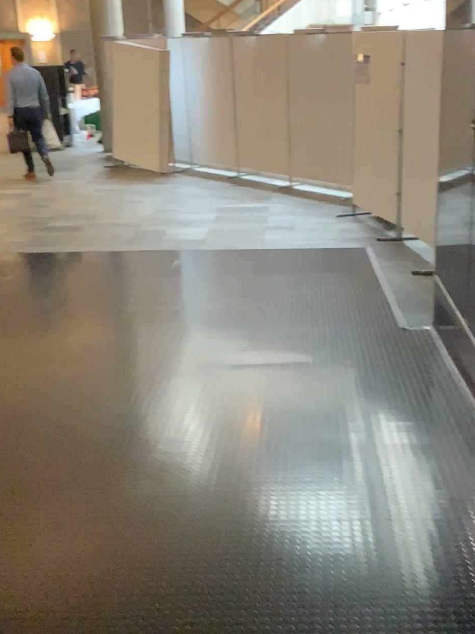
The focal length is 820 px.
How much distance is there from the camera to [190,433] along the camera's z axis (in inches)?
141

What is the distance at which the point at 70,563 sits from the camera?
8.58ft

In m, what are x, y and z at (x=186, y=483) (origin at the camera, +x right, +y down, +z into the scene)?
(-0.19, 0.62, 3.12)

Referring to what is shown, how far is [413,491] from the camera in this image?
2985 mm

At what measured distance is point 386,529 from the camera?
2.73 m

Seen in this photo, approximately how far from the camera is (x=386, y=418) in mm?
3656

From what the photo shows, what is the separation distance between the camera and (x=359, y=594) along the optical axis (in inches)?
93.9

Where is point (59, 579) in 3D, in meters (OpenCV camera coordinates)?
(-0.53, 0.79, 2.54)

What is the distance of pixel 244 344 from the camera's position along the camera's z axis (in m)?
4.73

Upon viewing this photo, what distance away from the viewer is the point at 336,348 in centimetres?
461

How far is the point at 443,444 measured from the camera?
3360 mm

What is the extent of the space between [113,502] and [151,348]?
179 centimetres

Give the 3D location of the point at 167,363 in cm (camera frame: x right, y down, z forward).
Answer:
(-38, 26, 450)
